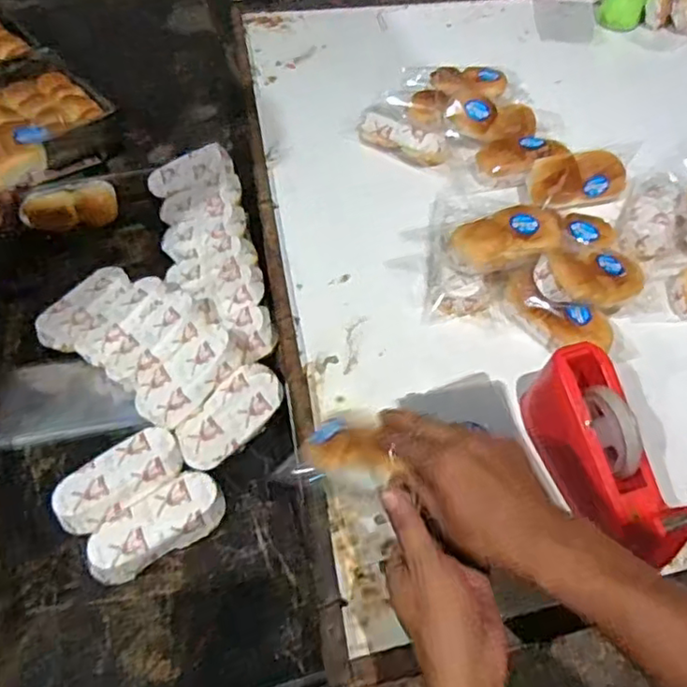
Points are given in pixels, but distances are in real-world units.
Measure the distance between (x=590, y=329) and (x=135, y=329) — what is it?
0.565 m

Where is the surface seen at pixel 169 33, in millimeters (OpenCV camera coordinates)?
(-527, -949, 1811)

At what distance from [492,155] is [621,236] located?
21.5 cm

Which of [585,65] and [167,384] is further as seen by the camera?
[585,65]

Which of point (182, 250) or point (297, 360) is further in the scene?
point (182, 250)

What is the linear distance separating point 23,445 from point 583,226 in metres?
0.756

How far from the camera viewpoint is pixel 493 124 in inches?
35.15

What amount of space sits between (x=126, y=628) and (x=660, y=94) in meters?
1.144

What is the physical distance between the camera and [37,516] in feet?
2.569

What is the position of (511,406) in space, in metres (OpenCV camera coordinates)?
(0.187, 0.068, 0.669)

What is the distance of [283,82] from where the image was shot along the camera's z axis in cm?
105.5

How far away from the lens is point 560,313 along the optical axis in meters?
0.685

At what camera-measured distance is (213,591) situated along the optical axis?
70.2cm

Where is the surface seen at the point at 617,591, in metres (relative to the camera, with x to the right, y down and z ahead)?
(0.168, 0.150, 0.376)

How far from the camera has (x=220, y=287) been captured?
33.55 inches

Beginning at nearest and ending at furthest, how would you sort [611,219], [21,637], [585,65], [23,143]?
[21,637] → [23,143] → [611,219] → [585,65]

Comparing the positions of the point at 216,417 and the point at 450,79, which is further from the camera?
the point at 450,79

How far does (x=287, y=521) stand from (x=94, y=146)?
0.940 meters

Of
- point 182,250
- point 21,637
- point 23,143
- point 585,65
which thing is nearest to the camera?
point 21,637

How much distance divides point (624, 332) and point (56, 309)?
2.496 ft

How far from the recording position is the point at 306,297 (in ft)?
2.480

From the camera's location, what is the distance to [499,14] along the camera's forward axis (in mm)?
1200

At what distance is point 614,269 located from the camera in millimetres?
675
